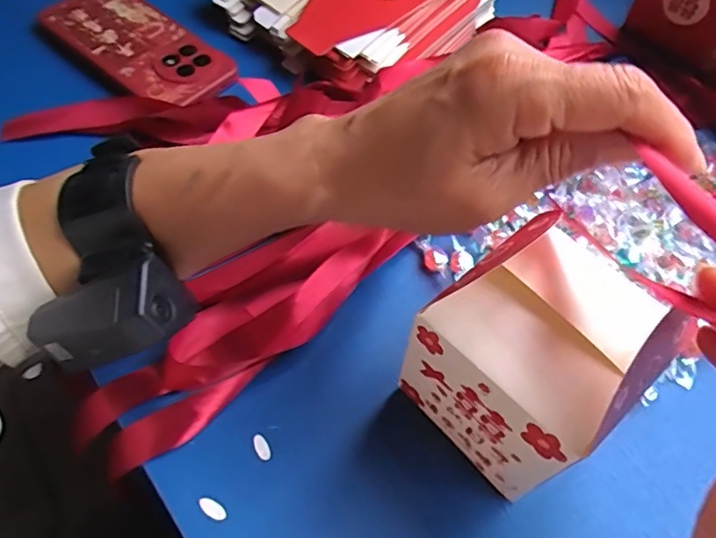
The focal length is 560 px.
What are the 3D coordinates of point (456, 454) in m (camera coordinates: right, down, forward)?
(0.050, 0.094, 0.289)

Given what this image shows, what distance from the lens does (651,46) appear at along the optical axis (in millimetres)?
481

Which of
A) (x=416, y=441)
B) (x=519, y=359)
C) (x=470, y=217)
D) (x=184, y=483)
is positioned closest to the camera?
(x=470, y=217)

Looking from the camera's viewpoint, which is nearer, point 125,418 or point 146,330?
point 146,330

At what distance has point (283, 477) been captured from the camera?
0.27 metres

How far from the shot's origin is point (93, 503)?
0.47 metres

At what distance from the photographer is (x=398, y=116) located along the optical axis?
7.32 inches

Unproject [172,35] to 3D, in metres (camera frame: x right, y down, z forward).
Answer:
(-0.146, -0.184, 0.429)

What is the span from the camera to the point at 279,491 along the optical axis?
0.879 ft

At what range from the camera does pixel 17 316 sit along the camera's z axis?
0.25m

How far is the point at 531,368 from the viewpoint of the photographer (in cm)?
22.0

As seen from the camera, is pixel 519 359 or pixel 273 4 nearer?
pixel 519 359

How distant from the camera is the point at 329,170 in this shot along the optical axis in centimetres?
20.0

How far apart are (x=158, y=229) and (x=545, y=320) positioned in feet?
0.54

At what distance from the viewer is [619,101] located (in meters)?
0.17

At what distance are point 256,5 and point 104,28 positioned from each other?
0.12 metres

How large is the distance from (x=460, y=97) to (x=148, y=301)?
133 mm

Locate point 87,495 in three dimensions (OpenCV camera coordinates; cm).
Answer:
(-22.9, 19.1, 47.1)

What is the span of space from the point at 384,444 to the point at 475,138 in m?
0.17

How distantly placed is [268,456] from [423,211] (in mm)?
157

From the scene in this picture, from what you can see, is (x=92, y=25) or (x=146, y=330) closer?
(x=146, y=330)

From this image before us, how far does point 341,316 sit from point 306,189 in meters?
0.13

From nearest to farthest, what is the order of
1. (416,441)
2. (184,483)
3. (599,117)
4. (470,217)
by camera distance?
(599,117)
(470,217)
(184,483)
(416,441)
